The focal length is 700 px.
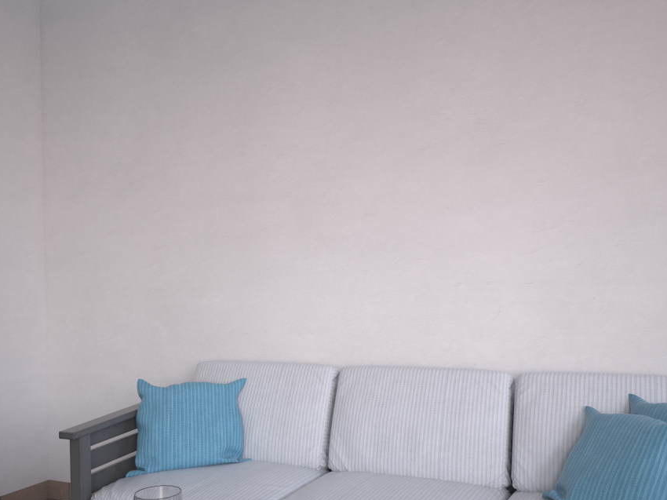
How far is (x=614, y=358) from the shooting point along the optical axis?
2.41m

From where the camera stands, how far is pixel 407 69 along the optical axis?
2.77m

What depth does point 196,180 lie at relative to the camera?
320 centimetres

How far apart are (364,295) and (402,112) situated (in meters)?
0.75

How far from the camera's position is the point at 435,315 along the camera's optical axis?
8.84 ft

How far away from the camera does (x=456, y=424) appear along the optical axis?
237 cm

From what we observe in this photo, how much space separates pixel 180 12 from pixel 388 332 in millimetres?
1775

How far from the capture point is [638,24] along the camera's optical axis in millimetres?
2413

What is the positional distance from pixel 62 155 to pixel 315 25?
1512mm

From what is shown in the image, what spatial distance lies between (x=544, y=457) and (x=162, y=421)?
4.45ft

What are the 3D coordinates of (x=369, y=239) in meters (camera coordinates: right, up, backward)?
(0.14, 0.04, -2.82)

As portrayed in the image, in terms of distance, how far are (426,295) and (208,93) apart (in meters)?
1.37

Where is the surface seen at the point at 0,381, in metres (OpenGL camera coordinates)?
(-1.60, -0.63, -3.33)

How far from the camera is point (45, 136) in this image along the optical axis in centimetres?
361

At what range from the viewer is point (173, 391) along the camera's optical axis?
104 inches

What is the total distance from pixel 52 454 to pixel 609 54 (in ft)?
10.4

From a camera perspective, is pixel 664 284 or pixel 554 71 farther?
pixel 554 71

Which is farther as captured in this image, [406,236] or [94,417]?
[94,417]

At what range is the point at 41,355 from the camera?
3.55m

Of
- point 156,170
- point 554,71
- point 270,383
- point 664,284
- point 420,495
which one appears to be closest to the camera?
point 420,495

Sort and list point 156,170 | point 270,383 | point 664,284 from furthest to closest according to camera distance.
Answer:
point 156,170, point 270,383, point 664,284

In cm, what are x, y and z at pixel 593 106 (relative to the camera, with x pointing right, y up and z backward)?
(92, 51, -247)

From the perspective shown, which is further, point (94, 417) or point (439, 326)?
point (94, 417)
